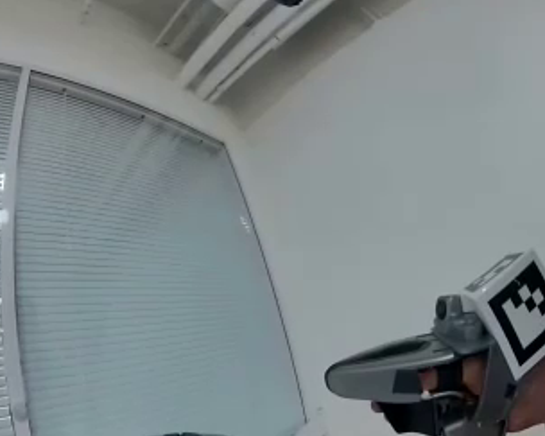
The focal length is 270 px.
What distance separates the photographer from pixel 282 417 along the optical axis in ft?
2.903

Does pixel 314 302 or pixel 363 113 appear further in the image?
pixel 363 113

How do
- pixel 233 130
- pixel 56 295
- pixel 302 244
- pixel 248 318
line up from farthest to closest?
pixel 233 130 → pixel 302 244 → pixel 248 318 → pixel 56 295

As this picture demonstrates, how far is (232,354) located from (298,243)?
0.712 m

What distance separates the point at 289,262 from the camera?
4.569ft

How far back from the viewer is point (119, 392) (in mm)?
473

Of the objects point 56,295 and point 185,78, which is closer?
point 56,295

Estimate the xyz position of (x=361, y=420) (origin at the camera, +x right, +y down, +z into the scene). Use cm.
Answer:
(44.4, 82.4, 98.3)

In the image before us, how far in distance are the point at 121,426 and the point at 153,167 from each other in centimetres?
90.7

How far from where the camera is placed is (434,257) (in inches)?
44.76

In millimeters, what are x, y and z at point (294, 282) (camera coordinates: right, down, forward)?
(117, 309, 1339)

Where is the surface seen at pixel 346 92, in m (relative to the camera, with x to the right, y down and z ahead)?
(0.440, -0.724, 1.647)

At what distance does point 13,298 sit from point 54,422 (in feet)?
0.963

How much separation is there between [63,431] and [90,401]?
0.094 metres

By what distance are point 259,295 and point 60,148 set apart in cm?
93.6

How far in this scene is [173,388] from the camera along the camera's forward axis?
59.5 centimetres

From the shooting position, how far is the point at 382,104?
151.8 cm

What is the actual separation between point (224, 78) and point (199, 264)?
49.63 inches

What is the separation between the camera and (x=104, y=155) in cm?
84.7

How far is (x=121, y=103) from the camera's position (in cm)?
106.3

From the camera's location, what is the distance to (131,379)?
20.33 inches

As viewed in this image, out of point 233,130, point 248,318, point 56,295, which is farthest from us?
point 233,130

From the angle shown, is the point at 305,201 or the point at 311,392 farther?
the point at 305,201
